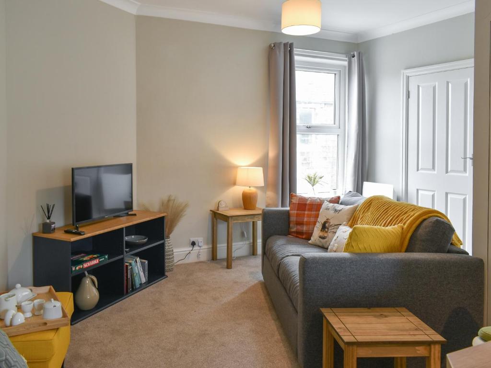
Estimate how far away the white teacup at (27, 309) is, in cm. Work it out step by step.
Edges: (27, 300), (27, 318)
Real span ≈ 8.8 cm
Apparent span = 318 - 300 = 18 px
Focal length ≈ 410 px
Distance from the camera = focal length × real span / apparent span = 410 × 8.8 / 18 = 200.4 cm
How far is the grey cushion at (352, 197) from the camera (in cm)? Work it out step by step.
Edges: (341, 197), (363, 201)
Real span ≈ 19.4 cm
Apparent span = √((363 - 341)² + (201 - 197)²) = 22 px
Distance from the camera = focal length × real span / apparent span = 410 × 19.4 / 22 = 361.5 cm
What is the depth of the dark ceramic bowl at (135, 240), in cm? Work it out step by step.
Edges: (125, 240), (147, 239)
Real span ≈ 20.9 cm
Apparent span = √((147 - 125)² + (240 - 239)²) = 22 px
Distance from the camera = focal length × real span / apparent span = 410 × 20.9 / 22 = 389.5 cm
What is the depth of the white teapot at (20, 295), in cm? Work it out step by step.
Edges: (16, 284), (28, 300)
Real span ≈ 11.0 cm
Apparent span = √((28 - 16)² + (300 - 284)²) = 20 px
Distance from the camera = focal length × real span / apparent span = 410 × 11.0 / 20 = 225.5 cm
